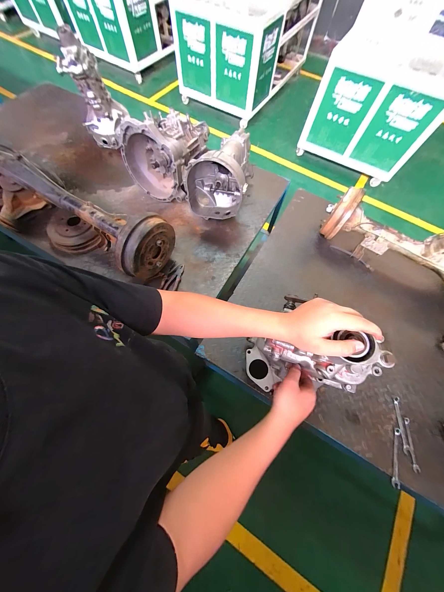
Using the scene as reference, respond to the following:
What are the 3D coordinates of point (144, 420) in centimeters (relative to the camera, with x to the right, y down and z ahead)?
(-10.4, 16.8, 26.6)

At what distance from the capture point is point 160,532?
255 mm

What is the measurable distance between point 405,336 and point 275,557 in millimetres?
1481

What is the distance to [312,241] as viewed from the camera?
105.0cm

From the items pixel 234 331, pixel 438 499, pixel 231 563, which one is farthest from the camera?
pixel 231 563

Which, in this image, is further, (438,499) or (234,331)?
(438,499)

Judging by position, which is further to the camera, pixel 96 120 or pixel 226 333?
pixel 96 120

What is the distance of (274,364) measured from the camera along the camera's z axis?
0.65m

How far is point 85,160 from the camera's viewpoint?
1.22 metres

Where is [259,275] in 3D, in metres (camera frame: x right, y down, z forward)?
(0.184, -0.098, 0.965)

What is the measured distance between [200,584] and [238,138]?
99.21 inches

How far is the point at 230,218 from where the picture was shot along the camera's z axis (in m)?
1.05

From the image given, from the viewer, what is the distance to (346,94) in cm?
179.1

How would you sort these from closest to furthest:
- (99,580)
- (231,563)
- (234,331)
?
(99,580) < (234,331) < (231,563)

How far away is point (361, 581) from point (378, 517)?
31.6 cm

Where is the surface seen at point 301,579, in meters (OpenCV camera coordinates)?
(0.456, 1.625, 1.127)

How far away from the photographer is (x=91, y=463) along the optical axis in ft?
0.61

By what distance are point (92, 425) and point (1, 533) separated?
0.08 metres

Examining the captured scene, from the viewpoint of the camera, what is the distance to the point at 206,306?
14.58 inches

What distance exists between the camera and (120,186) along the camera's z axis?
114.8cm

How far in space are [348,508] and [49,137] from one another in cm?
305.2

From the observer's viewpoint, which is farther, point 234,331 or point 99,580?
point 234,331
